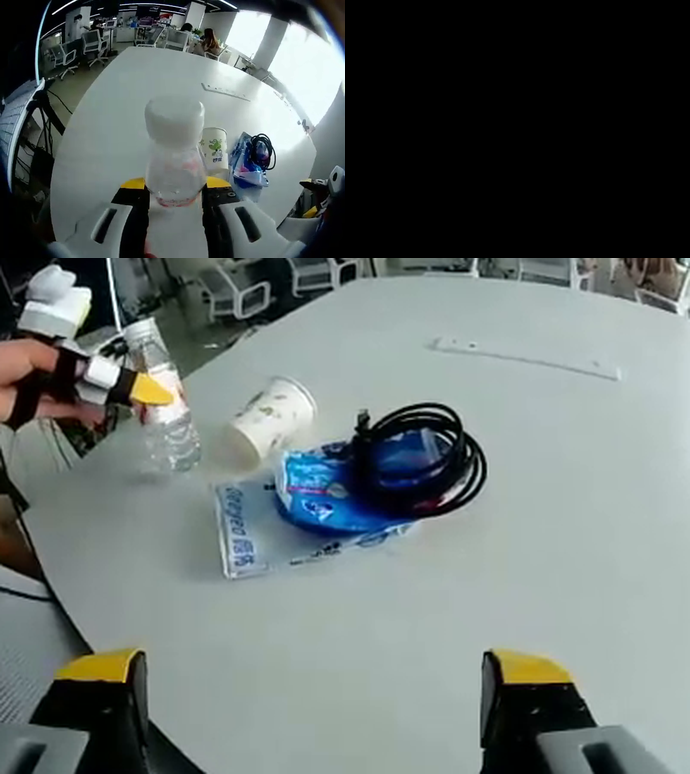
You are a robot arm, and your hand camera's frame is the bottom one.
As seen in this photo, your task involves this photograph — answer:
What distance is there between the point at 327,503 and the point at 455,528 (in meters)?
0.096

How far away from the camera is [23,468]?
48.51 inches

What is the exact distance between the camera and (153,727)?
0.186m

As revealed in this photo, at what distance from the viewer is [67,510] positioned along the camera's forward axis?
1.264 ft

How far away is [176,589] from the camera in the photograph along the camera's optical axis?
26.6 cm

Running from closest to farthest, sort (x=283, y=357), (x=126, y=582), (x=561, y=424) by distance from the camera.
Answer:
(x=126, y=582)
(x=561, y=424)
(x=283, y=357)

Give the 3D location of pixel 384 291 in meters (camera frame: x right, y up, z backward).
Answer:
(0.120, 0.587, -0.826)

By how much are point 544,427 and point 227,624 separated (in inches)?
13.50

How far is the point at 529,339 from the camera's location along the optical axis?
47.9cm

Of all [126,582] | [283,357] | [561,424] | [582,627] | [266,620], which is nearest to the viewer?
[582,627]

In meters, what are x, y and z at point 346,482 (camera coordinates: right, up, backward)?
(0.002, 0.027, -0.294)

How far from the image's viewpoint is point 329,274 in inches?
94.51

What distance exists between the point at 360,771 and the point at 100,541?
0.337 meters

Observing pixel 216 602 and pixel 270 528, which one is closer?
pixel 216 602

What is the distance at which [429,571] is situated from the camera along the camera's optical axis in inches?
9.55

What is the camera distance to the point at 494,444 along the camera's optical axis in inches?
12.67

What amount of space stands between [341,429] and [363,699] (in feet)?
0.914

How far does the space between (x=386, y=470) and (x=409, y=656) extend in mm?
140

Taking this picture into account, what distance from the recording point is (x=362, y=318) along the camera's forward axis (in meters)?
0.665

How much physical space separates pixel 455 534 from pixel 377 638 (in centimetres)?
9.7

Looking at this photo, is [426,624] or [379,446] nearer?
[426,624]

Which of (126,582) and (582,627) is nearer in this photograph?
(582,627)

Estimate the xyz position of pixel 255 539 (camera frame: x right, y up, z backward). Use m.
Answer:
(-0.069, -0.019, -0.278)
